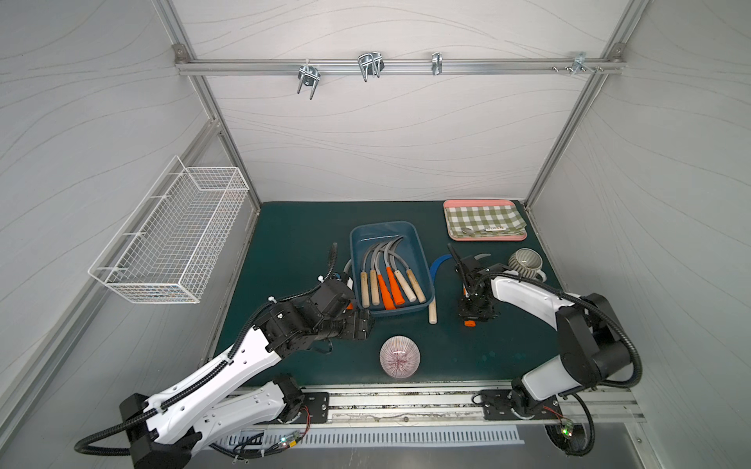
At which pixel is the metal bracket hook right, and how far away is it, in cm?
(579, 61), 78.0 cm
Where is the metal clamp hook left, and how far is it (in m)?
(308, 74), 0.812 m
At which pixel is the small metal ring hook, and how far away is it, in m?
(437, 66), 0.791 m
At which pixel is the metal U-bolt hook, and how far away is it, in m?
(370, 63), 0.781 m
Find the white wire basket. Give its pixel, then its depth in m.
(167, 249), 0.692 m
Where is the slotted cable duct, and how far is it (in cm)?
(259, 440), 72.9 cm
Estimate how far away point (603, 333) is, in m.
0.49
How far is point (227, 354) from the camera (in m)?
0.44
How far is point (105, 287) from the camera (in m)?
0.55
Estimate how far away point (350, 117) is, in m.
0.97
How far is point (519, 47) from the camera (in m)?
0.81
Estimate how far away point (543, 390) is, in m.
0.61
